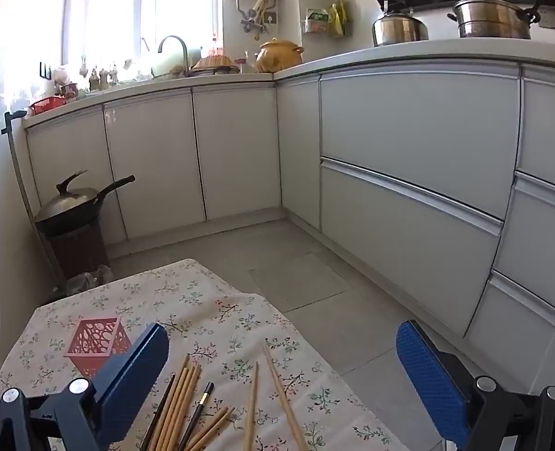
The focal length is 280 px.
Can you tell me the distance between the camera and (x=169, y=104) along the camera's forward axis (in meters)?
1.092

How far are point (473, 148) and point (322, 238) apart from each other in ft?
2.735

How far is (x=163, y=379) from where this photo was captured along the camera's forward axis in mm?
346

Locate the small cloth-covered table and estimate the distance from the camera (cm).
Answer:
(353, 445), 24.2 cm

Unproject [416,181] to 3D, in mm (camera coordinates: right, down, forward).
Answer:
(350, -117, 653)

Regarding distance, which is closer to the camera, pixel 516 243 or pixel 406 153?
pixel 516 243

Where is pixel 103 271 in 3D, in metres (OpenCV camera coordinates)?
(-0.664, 0.163, 0.924)

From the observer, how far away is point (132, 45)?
4.534 ft

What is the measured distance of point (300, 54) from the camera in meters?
1.177

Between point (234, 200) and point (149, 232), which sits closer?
point (149, 232)

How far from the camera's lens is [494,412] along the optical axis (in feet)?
0.148

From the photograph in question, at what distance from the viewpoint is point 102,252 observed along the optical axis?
1001 millimetres

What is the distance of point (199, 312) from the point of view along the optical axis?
1.566 feet

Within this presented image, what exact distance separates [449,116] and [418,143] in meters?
0.118

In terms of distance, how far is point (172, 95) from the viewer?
42.64 inches

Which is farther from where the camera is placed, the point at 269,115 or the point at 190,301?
the point at 269,115

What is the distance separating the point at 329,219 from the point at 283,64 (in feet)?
2.427

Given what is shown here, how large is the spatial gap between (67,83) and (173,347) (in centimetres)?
175.0
